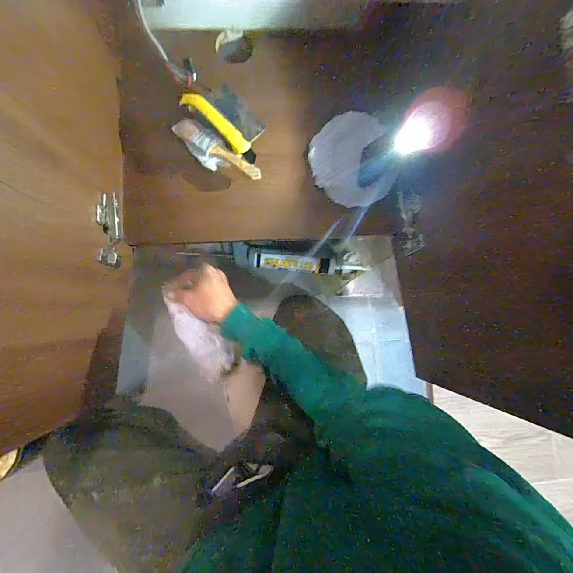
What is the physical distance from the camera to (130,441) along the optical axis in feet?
1.765

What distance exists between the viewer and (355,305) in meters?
0.825

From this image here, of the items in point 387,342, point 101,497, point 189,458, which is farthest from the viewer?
point 387,342

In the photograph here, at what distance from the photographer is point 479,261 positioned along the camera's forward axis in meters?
0.413

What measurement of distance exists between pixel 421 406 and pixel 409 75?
0.510 metres

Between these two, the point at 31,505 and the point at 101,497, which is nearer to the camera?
the point at 101,497

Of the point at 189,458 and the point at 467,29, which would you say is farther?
the point at 189,458

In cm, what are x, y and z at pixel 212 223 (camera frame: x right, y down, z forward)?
(-18.0, -15.4, 74.9)

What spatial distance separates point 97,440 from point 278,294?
0.469 meters

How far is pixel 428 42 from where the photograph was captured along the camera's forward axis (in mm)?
467

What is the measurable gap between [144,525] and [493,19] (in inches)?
34.31

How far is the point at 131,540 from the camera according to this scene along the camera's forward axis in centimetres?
47.7

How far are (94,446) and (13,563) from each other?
1.981 ft

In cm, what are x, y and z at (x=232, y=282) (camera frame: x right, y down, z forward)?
(-13.9, -0.9, 78.2)

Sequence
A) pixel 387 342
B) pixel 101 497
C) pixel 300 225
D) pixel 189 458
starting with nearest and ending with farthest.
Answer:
pixel 101 497, pixel 189 458, pixel 300 225, pixel 387 342

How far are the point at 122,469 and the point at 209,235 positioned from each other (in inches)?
19.67

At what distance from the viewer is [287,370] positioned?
1.561 feet

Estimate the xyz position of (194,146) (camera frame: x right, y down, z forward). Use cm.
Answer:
(-15.9, -24.3, 53.4)

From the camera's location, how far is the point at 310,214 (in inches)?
28.50

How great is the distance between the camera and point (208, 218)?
2.442 feet

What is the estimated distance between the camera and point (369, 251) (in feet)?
2.635

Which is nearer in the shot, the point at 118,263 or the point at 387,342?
the point at 118,263

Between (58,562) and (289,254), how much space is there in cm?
102.1
